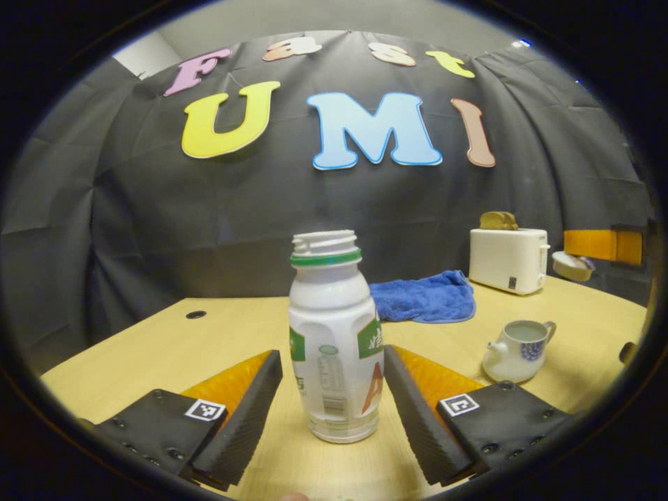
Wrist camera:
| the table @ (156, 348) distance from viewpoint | 28 cm |
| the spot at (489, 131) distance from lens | 53 cm |
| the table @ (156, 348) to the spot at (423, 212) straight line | 72 cm |
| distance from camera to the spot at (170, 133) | 48 cm |
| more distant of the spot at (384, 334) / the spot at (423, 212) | the spot at (423, 212) |
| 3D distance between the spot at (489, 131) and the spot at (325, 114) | 58 cm |
